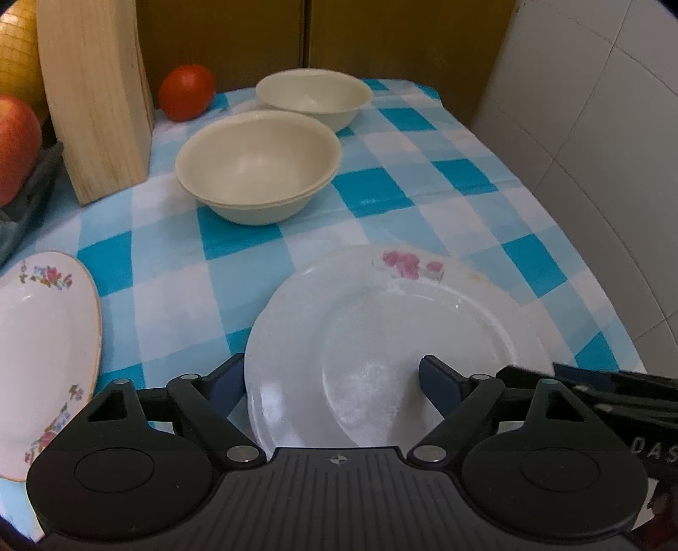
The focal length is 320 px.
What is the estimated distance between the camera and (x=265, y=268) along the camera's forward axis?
0.203m

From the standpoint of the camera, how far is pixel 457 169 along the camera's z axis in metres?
0.290

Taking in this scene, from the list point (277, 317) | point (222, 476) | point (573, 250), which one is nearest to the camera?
point (222, 476)

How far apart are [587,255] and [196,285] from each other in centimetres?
55.9

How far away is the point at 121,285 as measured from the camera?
7.19 inches

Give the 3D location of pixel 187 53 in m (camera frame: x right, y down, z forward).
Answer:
(-0.182, -0.280, 0.272)

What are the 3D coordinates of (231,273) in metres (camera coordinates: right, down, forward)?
(-0.069, -0.008, 0.198)

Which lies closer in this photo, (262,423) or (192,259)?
(262,423)

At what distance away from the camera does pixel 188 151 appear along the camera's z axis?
7.68 inches

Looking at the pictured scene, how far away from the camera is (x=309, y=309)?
0.531ft

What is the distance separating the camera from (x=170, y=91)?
25.5 cm

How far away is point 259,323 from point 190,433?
0.081 meters

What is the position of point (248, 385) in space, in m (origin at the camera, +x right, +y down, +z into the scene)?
(-0.040, 0.044, 0.131)

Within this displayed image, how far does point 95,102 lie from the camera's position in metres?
0.162

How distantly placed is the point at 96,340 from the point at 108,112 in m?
0.179

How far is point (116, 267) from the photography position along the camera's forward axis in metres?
0.189

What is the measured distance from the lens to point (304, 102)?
0.303 meters

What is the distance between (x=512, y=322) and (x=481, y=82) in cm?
53.0

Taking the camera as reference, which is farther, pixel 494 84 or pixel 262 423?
pixel 494 84

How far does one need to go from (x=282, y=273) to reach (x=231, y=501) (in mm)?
164

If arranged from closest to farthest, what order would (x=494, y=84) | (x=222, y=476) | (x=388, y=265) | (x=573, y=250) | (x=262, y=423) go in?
(x=222, y=476)
(x=262, y=423)
(x=388, y=265)
(x=573, y=250)
(x=494, y=84)

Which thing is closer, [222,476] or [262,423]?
[222,476]

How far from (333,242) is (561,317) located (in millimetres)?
192
